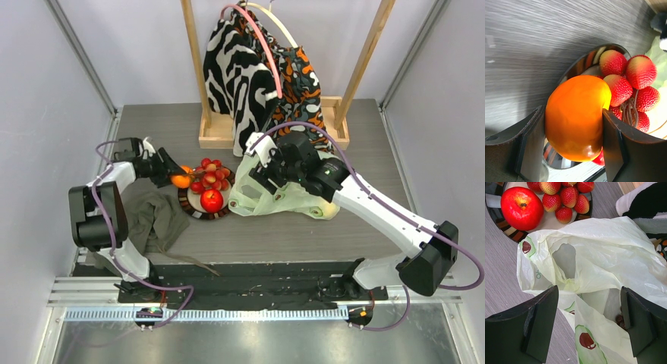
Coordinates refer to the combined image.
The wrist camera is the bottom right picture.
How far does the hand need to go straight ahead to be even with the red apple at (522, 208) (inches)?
7.0in
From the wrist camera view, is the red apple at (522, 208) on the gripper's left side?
yep
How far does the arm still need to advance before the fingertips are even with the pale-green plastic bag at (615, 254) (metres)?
0.122m
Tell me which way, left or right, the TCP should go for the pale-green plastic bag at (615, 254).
right
